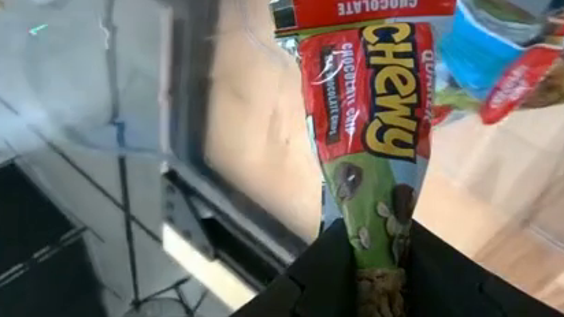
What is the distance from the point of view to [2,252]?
3.274 meters

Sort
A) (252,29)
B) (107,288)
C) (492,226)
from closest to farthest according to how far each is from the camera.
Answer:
(492,226)
(252,29)
(107,288)

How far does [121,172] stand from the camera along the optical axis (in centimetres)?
278.5

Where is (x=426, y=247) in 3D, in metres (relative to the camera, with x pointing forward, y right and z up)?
(0.083, 0.028, -0.017)

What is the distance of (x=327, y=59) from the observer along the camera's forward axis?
93 mm

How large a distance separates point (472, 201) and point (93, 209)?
3.497 meters

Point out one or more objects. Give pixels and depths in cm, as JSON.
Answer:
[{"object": "red-and-green Chewy granola bar", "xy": [366, 90], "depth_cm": 8.8}]

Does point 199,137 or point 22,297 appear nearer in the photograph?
point 199,137

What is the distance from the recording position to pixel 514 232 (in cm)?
19.9

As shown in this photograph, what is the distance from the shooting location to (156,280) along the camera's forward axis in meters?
3.327

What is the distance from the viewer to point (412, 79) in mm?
88

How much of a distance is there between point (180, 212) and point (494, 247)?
0.250m

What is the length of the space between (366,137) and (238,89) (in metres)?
0.198

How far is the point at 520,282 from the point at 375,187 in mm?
173

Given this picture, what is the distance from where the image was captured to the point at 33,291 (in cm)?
329.1

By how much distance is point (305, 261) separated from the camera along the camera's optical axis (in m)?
0.080

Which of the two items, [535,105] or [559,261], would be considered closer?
[535,105]

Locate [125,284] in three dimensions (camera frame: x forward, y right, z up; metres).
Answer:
(3.567, -1.195, -0.979)
